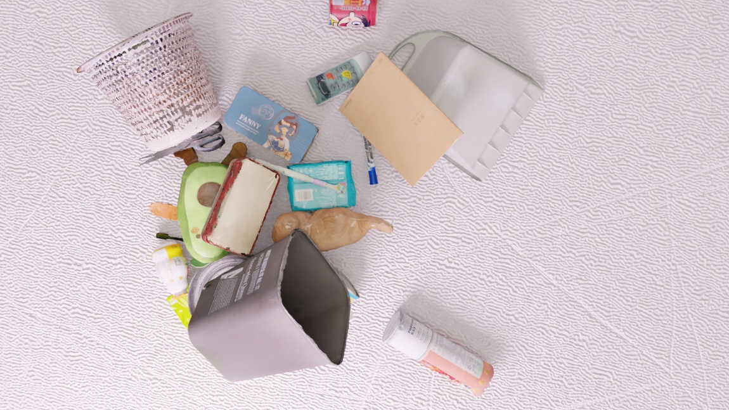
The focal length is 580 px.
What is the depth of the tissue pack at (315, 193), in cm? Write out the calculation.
Edges: (287, 187), (355, 187)
True span across the line of sight ≈ 13.3 cm
Apparent span = 355 - 287 = 68 px
Depth = focal length × true span / apparent span = 580 × 13.3 / 68 = 113.4 cm
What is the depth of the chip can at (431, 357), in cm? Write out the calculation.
Edges: (387, 324), (489, 384)
True span across the line of sight ≈ 23.2 cm
Apparent span = √((489 - 387)² + (384 - 324)²) = 118 px
Depth = focal length × true span / apparent span = 580 × 23.2 / 118 = 114.0 cm
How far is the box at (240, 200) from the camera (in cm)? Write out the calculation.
Edges: (258, 163), (223, 249)
True span across the line of sight ≈ 16.9 cm
Apparent span = √((258 - 223)² + (249 - 163)²) = 93 px
Depth = focal length × true span / apparent span = 580 × 16.9 / 93 = 105.4 cm
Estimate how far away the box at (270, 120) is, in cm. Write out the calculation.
Edges: (232, 102), (309, 147)
True span across the line of sight ≈ 17.2 cm
Apparent span = √((309 - 232)² + (147 - 102)²) = 89 px
Depth = focal length × true span / apparent span = 580 × 17.2 / 89 = 112.1 cm
